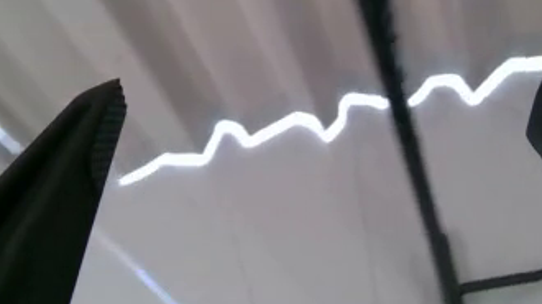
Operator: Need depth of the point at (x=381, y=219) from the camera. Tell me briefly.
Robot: Close to 113.6 cm.
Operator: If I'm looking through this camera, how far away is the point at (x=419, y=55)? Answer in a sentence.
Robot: The depth is 119.5 cm.
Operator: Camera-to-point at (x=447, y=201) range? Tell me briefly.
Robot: Estimated at 111.7 cm.
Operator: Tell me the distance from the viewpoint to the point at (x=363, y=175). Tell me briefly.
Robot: Maybe 121.7 cm.
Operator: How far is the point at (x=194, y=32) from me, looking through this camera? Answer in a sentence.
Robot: It's 118.2 cm away.
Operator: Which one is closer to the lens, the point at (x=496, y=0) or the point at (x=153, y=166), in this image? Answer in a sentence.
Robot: The point at (x=496, y=0) is closest.
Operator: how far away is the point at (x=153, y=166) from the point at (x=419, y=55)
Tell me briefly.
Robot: Roughly 73.5 cm in a straight line.
